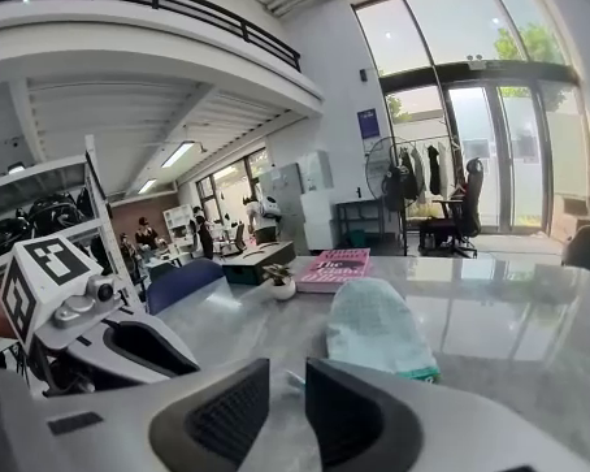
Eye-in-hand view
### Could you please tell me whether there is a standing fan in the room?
Yes, there is.

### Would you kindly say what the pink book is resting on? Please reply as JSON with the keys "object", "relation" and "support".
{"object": "pink book", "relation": "on", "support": "table"}

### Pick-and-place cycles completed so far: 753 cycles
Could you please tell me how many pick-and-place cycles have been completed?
753 cycles

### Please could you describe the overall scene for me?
The view looks across a shiny grey table in a bright, high-ceilinged workspace with tall windows and an upper level with a railing. Several items sit on the table, and gripper fingers are visible in the foreground. Further back there are chairs, shelves, a clothes rack and some people.

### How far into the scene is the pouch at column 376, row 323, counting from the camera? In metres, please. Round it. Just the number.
0.3

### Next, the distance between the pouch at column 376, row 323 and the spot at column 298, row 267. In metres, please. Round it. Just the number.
0.4

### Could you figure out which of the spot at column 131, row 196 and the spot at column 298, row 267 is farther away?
spot at column 131, row 196

